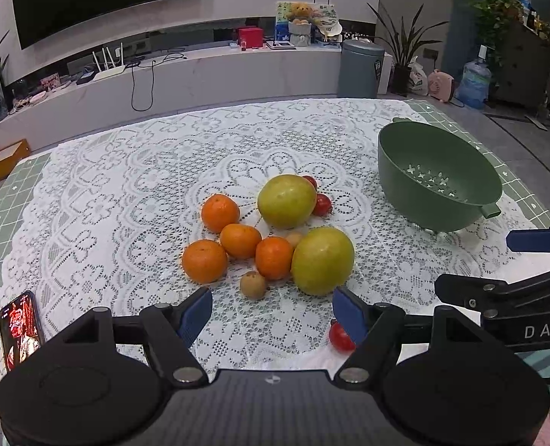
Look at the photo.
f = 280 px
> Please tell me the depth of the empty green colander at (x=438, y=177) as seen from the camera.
The camera sees the empty green colander at (x=438, y=177) at a depth of 42.6 cm.
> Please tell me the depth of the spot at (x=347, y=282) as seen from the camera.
The camera sees the spot at (x=347, y=282) at a depth of 29.9 cm.
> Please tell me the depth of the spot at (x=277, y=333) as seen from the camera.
The camera sees the spot at (x=277, y=333) at a depth of 25.9 cm.
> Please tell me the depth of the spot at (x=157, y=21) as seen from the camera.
The camera sees the spot at (x=157, y=21) at a depth of 129.0 cm.
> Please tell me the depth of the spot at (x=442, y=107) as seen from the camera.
The camera sees the spot at (x=442, y=107) at a depth of 174.9 cm.
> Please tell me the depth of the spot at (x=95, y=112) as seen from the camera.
The camera sees the spot at (x=95, y=112) at a depth of 135.3 cm.
